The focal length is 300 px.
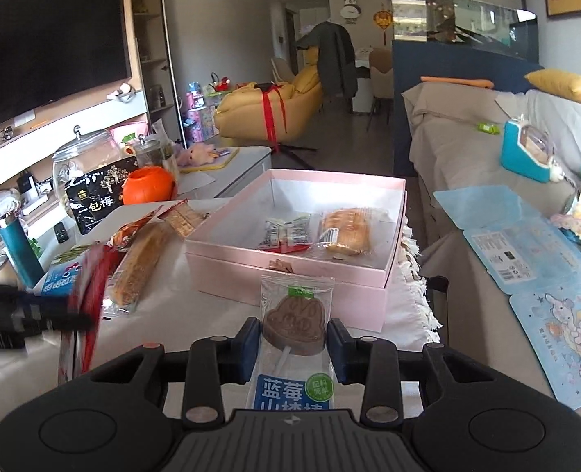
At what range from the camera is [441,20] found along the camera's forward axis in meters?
1.424

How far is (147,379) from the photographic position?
6.4cm

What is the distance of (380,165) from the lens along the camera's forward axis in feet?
6.955

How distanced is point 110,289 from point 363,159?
2.190 metres

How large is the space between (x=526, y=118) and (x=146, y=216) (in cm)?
173.9

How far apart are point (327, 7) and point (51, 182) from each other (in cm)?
531.5

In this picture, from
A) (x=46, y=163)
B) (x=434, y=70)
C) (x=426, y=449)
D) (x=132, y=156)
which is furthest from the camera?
(x=46, y=163)

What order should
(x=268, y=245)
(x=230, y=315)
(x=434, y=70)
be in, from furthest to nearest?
(x=434, y=70) → (x=268, y=245) → (x=230, y=315)

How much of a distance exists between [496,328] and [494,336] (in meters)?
0.016

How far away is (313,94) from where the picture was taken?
180.1 cm

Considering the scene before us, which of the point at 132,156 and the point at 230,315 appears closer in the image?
the point at 230,315

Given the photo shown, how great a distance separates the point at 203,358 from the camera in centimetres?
7.8

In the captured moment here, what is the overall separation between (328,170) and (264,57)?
3.327 meters

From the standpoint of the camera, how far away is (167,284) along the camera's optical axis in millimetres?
345

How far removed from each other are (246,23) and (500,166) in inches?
171.27

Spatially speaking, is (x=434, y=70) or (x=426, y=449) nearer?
(x=426, y=449)

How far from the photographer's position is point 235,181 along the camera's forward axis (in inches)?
38.58

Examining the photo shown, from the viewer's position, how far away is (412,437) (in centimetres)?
4.6

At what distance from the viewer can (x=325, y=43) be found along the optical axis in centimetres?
157.5

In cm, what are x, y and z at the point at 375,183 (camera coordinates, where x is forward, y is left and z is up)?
(38.8, -11.1, 6.9)

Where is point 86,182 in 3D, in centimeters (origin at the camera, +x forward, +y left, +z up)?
(73.5, 59.0, 16.2)

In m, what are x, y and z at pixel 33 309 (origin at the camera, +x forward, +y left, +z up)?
(0.141, 0.166, -0.044)
